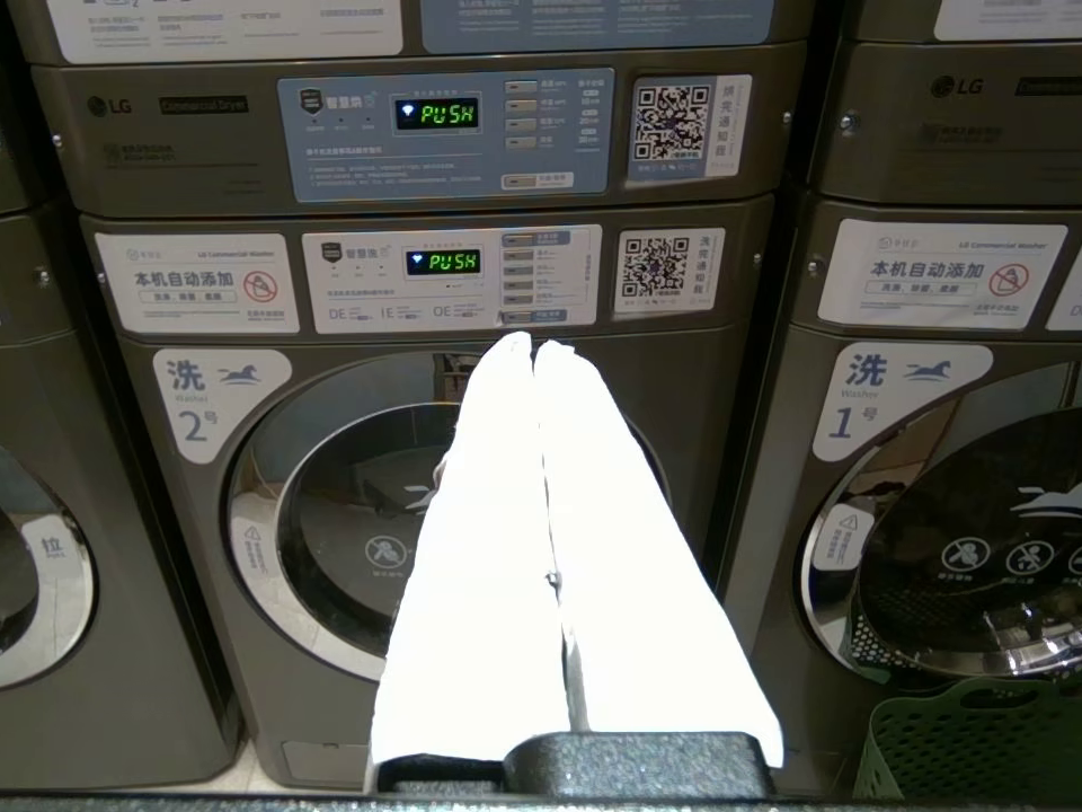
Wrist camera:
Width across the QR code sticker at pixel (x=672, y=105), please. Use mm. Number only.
64
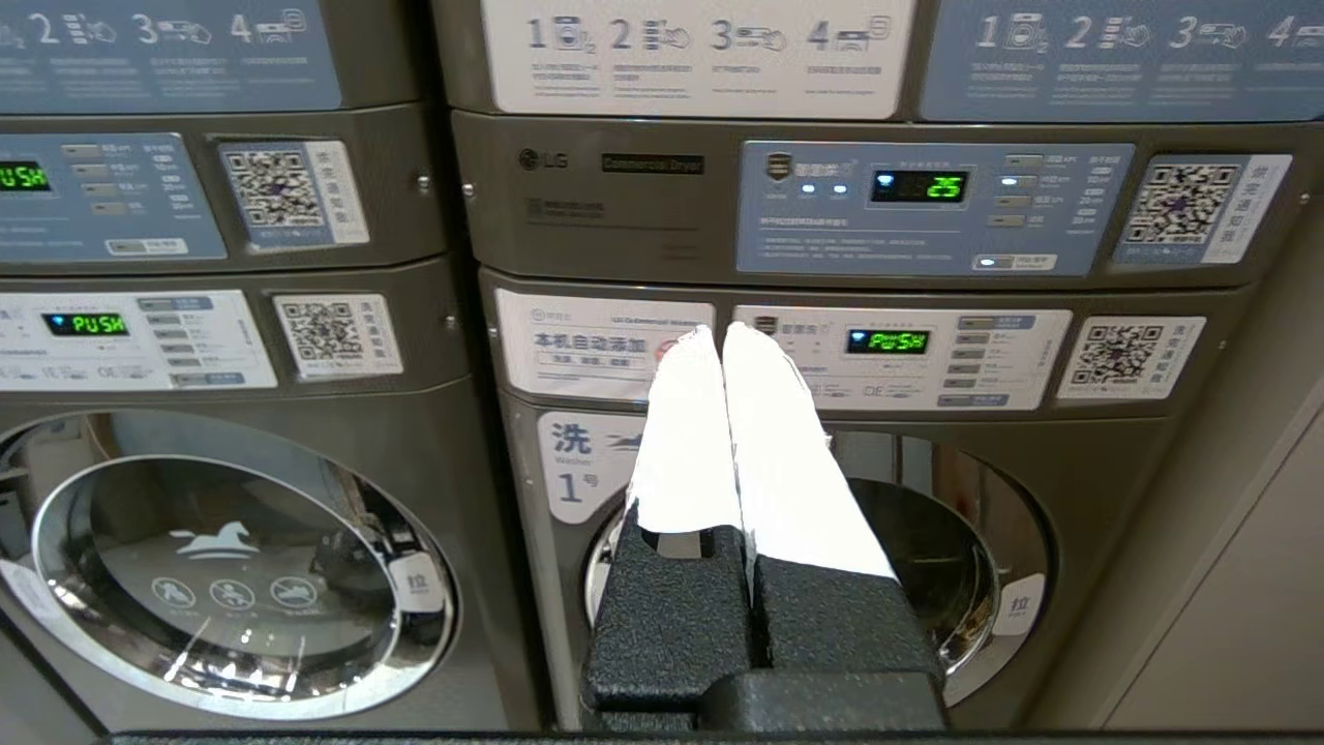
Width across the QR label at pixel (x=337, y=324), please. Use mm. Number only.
98
